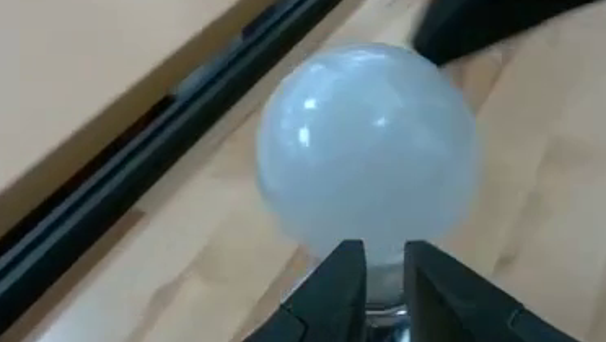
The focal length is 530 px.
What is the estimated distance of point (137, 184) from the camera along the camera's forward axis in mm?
312

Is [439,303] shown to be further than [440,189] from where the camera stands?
No

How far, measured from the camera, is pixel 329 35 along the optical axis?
15.87 inches

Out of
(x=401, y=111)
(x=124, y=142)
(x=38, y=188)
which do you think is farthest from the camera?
(x=124, y=142)

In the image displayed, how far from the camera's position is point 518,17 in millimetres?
140

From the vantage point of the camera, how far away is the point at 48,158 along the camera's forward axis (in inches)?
13.58

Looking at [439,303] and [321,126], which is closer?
[439,303]

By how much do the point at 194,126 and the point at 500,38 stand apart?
23.1 cm

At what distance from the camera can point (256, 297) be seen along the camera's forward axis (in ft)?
0.849

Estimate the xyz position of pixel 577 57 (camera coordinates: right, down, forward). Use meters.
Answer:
(0.186, -0.077, 0.344)

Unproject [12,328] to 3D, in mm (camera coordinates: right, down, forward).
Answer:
(-143, 78, 269)

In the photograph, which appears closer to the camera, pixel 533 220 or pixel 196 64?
pixel 533 220

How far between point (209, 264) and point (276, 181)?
0.529ft

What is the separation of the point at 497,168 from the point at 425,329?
0.226m

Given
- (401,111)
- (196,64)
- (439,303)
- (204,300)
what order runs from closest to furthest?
(439,303), (401,111), (204,300), (196,64)

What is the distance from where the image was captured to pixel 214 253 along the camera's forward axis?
0.920 feet

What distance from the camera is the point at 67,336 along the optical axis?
261mm

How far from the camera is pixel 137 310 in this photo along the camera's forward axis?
265mm

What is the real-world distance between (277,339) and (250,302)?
0.199 metres

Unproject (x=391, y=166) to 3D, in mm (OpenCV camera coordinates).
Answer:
(20, -1, 119)

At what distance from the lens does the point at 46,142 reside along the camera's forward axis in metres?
0.354

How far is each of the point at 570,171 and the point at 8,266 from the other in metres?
0.299

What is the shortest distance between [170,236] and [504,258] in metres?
0.175
